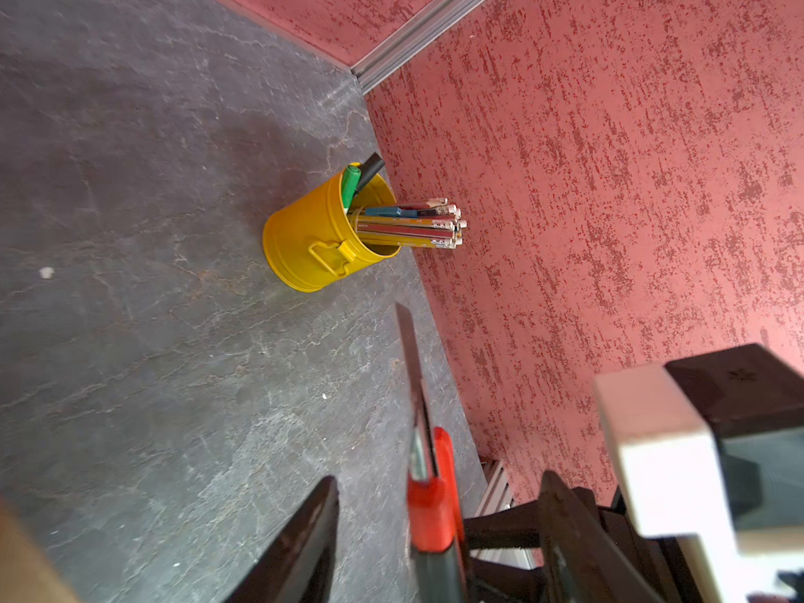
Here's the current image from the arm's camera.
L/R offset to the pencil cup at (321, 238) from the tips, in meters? It comes to 0.106 meters to the left.
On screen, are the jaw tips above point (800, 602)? Yes.
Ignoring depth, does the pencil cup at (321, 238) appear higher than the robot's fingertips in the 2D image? Yes.
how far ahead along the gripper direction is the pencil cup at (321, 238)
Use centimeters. Estimated 25.6 centimeters.
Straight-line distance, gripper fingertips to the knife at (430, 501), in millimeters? About 8 millimeters from the knife at (430, 501).
